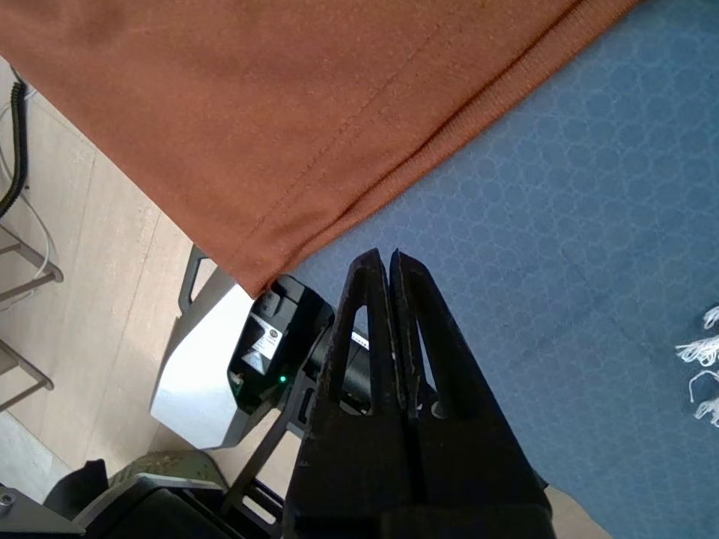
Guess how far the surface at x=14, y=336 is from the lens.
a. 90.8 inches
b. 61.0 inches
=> b.
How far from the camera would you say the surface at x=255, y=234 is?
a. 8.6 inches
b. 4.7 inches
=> a.
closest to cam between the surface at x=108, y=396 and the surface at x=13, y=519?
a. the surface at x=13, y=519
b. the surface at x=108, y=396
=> a.
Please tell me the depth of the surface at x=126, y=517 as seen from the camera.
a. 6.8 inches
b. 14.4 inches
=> b.
